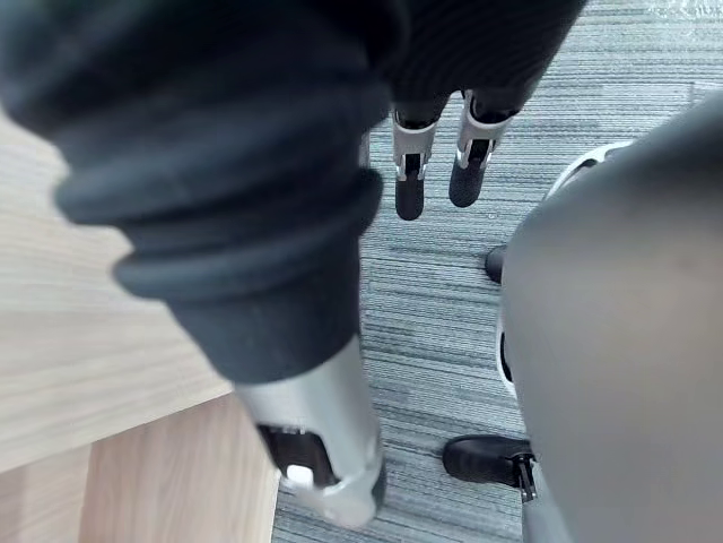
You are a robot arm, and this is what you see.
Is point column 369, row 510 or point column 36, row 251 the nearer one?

point column 369, row 510

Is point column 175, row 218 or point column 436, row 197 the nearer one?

point column 175, row 218

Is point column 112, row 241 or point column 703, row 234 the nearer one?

point column 703, row 234

